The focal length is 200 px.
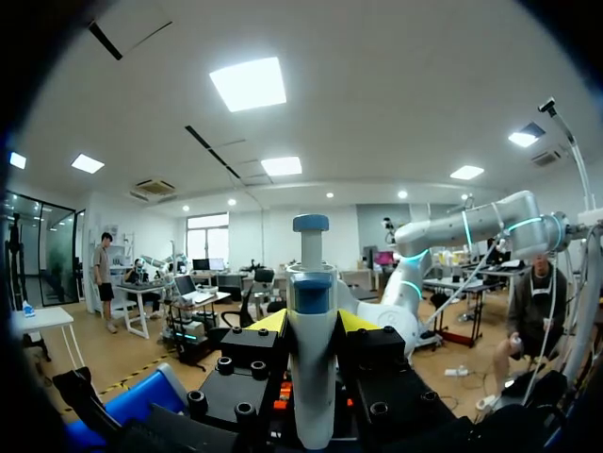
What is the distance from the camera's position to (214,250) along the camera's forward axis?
17.334 ft

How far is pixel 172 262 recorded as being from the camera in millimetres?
2500

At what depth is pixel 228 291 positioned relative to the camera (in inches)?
185.78

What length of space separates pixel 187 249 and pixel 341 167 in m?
5.010

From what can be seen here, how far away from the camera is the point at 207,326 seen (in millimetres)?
2265

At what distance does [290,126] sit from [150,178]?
273.4 cm

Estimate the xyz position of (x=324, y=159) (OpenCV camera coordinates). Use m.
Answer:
(0.213, -1.221, 3.043)

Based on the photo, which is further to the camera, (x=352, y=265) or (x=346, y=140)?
(x=352, y=265)

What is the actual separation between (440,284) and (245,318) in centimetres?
217.8

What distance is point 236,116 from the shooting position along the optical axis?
1763 mm

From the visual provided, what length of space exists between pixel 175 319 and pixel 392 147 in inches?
155.35

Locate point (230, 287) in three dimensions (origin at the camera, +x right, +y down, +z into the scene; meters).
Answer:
(-2.065, 1.304, 4.709)

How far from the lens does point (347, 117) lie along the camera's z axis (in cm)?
196.7

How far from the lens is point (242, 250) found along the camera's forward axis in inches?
202.40

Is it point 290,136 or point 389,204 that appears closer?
point 290,136

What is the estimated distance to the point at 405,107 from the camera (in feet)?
5.513

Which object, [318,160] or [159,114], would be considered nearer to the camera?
[159,114]

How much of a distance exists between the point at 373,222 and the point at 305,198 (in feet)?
6.727

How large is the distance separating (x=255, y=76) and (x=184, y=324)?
2.853 metres

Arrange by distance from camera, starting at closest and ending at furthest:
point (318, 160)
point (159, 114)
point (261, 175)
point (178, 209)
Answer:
point (159, 114) → point (318, 160) → point (261, 175) → point (178, 209)

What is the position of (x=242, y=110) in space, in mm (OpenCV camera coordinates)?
(-713, -1302, 1695)

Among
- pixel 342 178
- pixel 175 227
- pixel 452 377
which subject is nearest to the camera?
pixel 452 377

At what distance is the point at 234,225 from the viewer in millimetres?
5249
